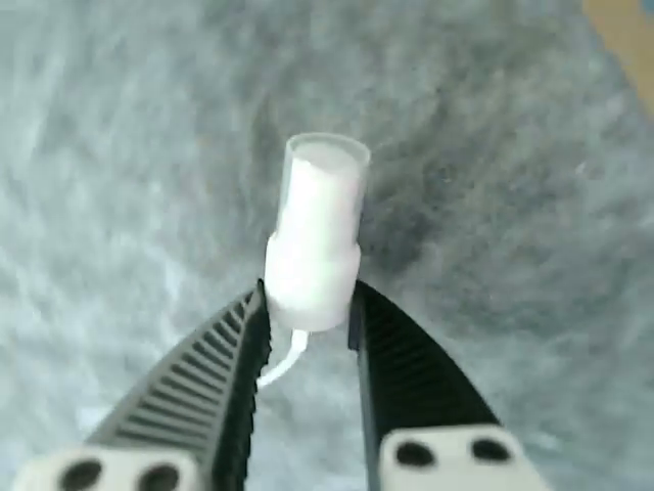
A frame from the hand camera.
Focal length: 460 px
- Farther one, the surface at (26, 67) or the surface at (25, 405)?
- the surface at (25, 405)
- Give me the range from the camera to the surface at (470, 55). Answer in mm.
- 107 millimeters
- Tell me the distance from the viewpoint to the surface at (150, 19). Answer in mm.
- 107 millimeters
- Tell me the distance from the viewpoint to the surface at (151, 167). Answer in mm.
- 119 millimeters
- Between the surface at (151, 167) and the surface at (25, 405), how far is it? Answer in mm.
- 94 millimeters
